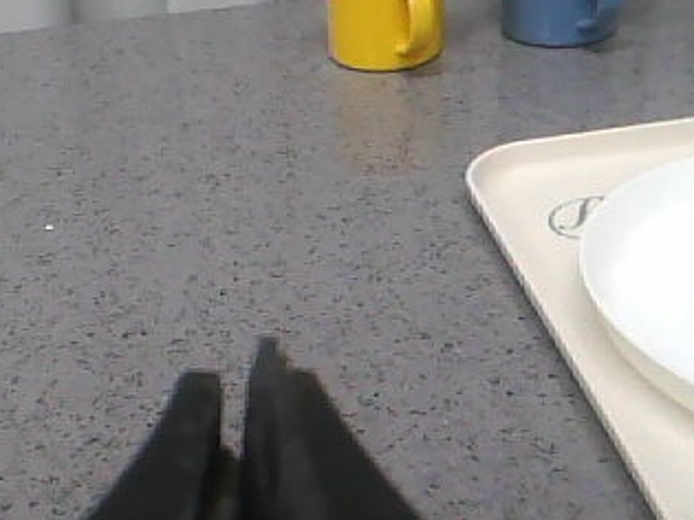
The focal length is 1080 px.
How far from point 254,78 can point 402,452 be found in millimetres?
329

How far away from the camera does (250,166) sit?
0.531 meters

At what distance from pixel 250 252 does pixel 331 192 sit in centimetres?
6.1

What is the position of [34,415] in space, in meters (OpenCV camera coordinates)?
(-0.110, 0.055, 0.375)

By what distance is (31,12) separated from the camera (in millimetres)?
716

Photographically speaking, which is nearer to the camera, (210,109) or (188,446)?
(188,446)

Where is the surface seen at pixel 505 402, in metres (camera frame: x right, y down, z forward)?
(0.053, 0.047, 0.373)

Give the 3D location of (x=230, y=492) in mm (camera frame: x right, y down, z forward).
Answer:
(-12, 23, 108)

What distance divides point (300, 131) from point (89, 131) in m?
0.117

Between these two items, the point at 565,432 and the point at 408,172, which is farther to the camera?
the point at 408,172

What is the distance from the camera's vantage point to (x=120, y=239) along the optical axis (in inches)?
18.73

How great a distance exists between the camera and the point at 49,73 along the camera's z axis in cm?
65.2

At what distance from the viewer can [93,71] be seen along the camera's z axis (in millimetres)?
651

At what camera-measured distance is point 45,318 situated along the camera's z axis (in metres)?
0.425

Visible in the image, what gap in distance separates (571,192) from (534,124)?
0.263 ft

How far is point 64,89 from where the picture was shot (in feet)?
2.067

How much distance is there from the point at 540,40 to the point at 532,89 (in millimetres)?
64

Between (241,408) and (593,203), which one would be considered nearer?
(241,408)

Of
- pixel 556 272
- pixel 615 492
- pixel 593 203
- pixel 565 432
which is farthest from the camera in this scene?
pixel 593 203

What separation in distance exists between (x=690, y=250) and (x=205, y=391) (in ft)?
1.168

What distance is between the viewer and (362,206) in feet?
1.611

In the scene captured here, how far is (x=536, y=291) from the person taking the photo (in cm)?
40.7

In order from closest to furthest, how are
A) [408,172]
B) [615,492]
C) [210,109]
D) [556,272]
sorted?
[615,492]
[556,272]
[408,172]
[210,109]
